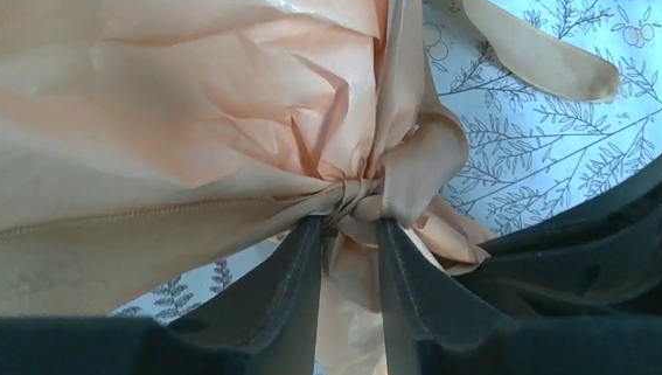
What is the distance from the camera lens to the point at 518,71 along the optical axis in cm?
20.5

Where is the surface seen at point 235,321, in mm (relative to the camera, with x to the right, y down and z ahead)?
(-14, 20, 76)

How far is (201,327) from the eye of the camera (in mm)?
73

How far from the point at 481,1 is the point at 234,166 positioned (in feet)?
0.431

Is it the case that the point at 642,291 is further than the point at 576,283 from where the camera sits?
No

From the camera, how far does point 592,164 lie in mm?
220

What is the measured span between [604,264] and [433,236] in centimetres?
4.9

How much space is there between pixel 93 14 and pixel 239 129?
51 millimetres

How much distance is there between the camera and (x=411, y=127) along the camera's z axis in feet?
0.490

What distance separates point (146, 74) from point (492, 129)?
135 millimetres

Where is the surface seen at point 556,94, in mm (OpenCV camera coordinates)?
(99, -41, 212)

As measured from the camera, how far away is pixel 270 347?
0.068m

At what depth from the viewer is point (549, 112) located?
0.701 ft

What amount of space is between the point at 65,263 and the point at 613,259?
15.7 cm

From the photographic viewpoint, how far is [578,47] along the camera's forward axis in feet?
0.697

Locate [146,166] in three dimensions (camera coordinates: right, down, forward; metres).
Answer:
(-0.051, -0.006, 0.141)

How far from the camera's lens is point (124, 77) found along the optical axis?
0.148 meters

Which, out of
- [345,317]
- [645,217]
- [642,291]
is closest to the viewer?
[642,291]

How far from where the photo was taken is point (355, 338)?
0.176 meters

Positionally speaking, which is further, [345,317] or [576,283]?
[345,317]

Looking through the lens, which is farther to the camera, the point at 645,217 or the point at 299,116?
the point at 299,116

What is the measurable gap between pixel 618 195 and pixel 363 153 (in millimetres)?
71

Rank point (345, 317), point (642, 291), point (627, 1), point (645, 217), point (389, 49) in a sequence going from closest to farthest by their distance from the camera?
point (642, 291)
point (645, 217)
point (389, 49)
point (345, 317)
point (627, 1)
